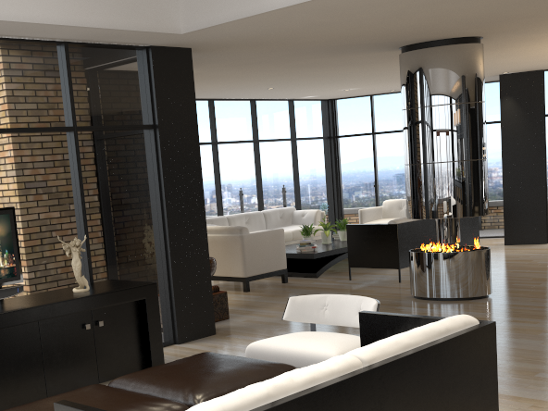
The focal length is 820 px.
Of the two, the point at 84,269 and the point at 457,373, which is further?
the point at 84,269

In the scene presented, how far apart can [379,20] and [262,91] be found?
5781 millimetres

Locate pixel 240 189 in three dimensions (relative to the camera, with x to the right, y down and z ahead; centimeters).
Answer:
(-58, -27, 1399)

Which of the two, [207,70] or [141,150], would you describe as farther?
[207,70]

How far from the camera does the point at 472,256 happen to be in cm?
876

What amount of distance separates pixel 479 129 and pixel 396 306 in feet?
6.70

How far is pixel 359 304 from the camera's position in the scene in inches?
217

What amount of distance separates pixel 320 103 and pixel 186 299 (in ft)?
28.1

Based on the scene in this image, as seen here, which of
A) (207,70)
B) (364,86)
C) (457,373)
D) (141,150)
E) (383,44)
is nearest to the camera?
(457,373)

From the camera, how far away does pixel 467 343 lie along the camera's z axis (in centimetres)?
385

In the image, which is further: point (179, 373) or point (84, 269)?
point (84, 269)

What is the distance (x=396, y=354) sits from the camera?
3500 mm

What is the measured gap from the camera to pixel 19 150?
6.55 meters

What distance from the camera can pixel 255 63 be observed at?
937 cm

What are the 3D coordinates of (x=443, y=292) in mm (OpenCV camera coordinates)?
(1832, 939, 8841)

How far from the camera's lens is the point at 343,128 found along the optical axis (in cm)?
1572

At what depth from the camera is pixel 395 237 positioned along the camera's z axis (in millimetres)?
10364

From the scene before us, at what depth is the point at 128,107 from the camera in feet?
24.1

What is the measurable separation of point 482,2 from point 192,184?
9.77ft

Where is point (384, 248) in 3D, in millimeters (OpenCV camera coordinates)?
(1411, 556, 10493)

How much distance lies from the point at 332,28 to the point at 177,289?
272 centimetres

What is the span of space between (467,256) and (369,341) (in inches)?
177

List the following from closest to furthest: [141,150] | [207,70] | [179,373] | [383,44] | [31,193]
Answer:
[179,373] < [31,193] < [141,150] < [383,44] < [207,70]
